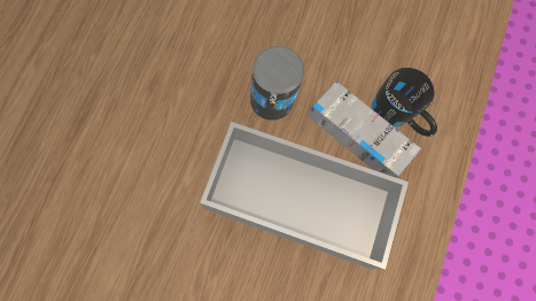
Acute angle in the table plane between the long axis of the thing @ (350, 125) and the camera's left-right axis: 41 deg
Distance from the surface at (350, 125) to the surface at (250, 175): 174 mm
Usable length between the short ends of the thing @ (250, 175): 261 mm
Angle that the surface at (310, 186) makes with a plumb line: 90 deg
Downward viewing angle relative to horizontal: 72 deg
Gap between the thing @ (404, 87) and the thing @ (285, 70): 129 mm
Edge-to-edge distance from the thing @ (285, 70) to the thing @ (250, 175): 44 mm
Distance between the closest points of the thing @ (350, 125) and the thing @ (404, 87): 11 mm
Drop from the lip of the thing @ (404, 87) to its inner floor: 64 mm
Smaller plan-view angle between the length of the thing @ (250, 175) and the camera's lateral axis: 19 deg
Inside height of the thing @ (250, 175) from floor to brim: 55 mm
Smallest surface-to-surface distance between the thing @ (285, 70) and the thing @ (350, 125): 29 mm
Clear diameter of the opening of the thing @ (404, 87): 72 mm
